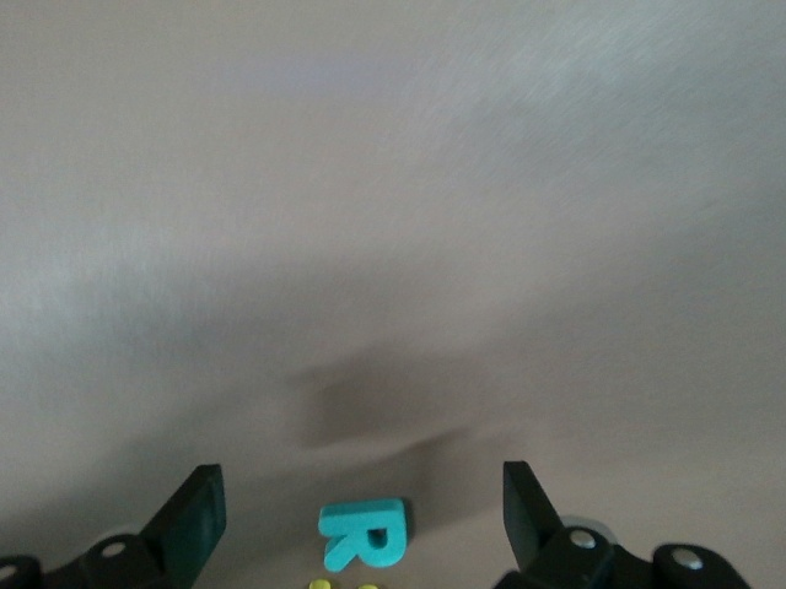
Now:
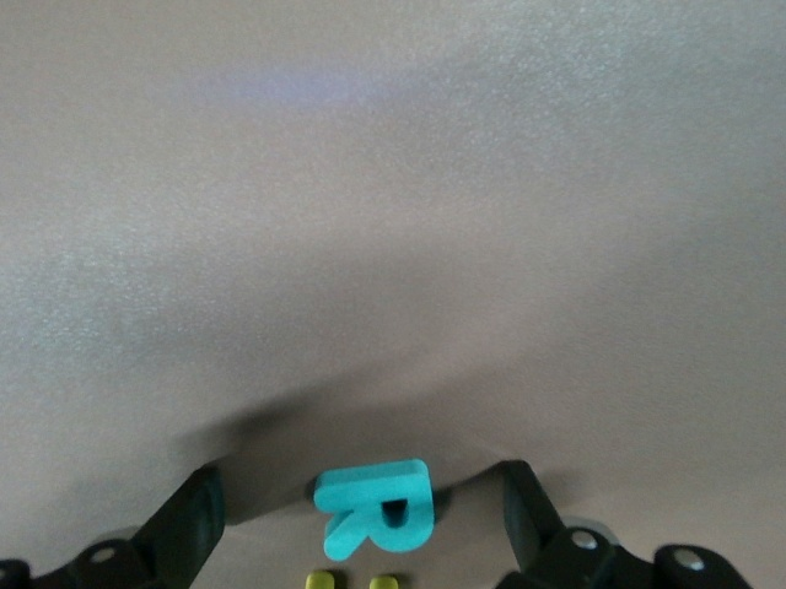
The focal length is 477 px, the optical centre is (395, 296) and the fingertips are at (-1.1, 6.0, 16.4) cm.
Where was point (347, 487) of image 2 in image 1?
[341, 518]
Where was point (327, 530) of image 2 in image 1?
[326, 549]
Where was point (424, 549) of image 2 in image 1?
[399, 564]
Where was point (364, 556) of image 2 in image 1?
[353, 569]
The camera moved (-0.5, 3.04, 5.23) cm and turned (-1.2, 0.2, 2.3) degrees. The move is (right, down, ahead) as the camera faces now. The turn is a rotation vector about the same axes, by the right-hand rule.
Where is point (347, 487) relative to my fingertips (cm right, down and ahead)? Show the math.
Same point in image 1: (341, 518)
Lens distortion: small, but the shift is too small to rely on once the turn is undone
Estimated depth ≈ 13.9 cm
Right of the camera = (x - centre x) * depth / focal length = (347 - 395) * 13.9 / 477 = -1.4 cm
Down from the camera = (y - centre y) * depth / focal length = (487 - 296) * 13.9 / 477 = 5.6 cm
Offset = (right, down, depth) - fingertips = (-1.4, 5.6, 13.9) - (-1.1, 6.0, 16.4) = (-0.3, -0.4, -2.5) cm
If I closed now, would that point be between the fingertips? yes
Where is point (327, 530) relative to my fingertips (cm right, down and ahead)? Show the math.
Same point in image 1: (326, 549)
Lens distortion: small
With the camera's turn undone = (326, 549) rotated by (1.2, -0.2, -2.3) degrees = (335, 539)
Disparity in y = 539 - 530 = 9 px, too small to triangulate
Estimated depth ≈ 14.5 cm
Right of the camera = (x - centre x) * depth / focal length = (327 - 395) * 14.5 / 477 = -2.1 cm
Down from the camera = (y - centre y) * depth / focal length = (530 - 296) * 14.5 / 477 = 7.1 cm
Offset = (right, down, depth) - fingertips = (-2.1, 7.1, 14.5) - (-1.1, 6.0, 16.4) = (-1.0, 1.1, -1.9) cm
If I closed now, would that point be between the fingertips? yes
